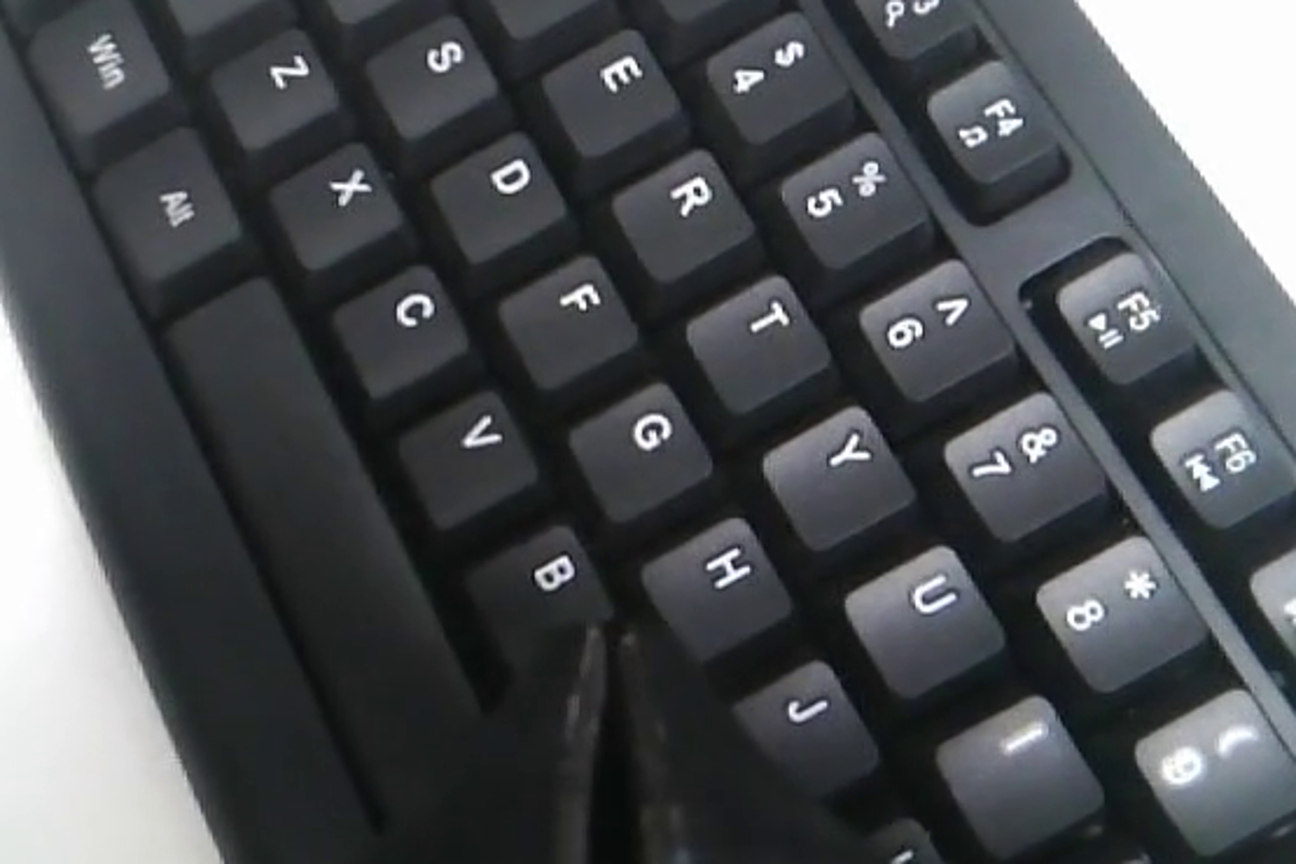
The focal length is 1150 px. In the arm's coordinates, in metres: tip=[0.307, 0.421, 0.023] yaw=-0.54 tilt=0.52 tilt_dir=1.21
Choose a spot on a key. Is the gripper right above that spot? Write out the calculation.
Key: pixel (180, 239)
Spot straight below the gripper: (613, 753)
Offset right in the image ~ -0.058 m
Offset up in the image ~ 0.064 m
Image right, in the arm's axes = (cos(yaw), sin(yaw)) = (cos(-0.54), sin(-0.54)) = (0.858, -0.514)
Image up, in the arm's axes = (-sin(yaw), cos(yaw)) = (0.514, 0.858)
Move = offset right * image right + offset up * image up = -0.058 * (0.858, -0.514) + 0.064 * (0.514, 0.858) = (-0.017, 0.085) m
Target = tip + move = (0.307, 0.421) + (-0.017, 0.085) = (0.290, 0.506) m
Distance to move = sqrt((-0.017)**2 + 0.085**2) = 0.087 m
Lined up (within 0.02 m)? 0.087 >= 0.02, so no
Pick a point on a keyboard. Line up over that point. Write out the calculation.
Keyboard: pixel (482, 290)
Spot straight below the gripper: (613, 753)
Offset right in the image ~ -0.018 m
Offset up in the image ~ 0.057 m
Image right, in the arm's axes = (cos(yaw), sin(yaw)) = (cos(-0.54), sin(-0.54)) = (0.858, -0.514)
Image up, in the arm's axes = (-sin(yaw), cos(yaw)) = (0.514, 0.858)
Move = offset right * image right + offset up * image up = -0.018 * (0.858, -0.514) + 0.057 * (0.514, 0.858) = (0.014, 0.058) m
Target = tip + move = (0.307, 0.421) + (0.014, 0.058) = (0.321, 0.479) m
Distance to move = sqrt(0.014**2 + 0.058**2) = 0.060 m
Lined up before moving (within 0.02 m)? 0.060 >= 0.02, so no
